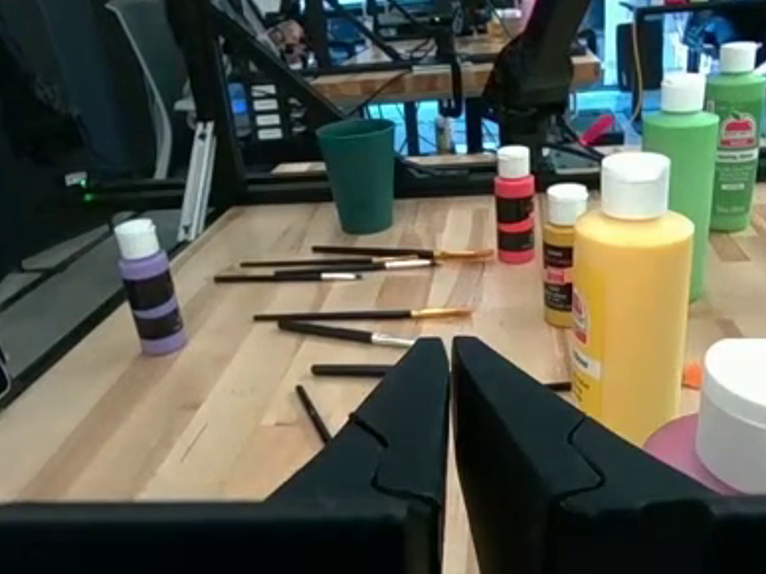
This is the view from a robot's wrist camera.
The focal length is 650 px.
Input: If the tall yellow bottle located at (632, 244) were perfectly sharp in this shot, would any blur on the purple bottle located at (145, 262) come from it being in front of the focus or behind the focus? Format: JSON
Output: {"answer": "behind the focus"}
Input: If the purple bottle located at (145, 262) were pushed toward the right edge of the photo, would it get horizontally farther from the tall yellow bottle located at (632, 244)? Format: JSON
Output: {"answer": "no"}
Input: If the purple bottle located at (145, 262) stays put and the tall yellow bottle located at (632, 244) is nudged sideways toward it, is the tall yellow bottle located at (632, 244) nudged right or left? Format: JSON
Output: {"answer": "left"}
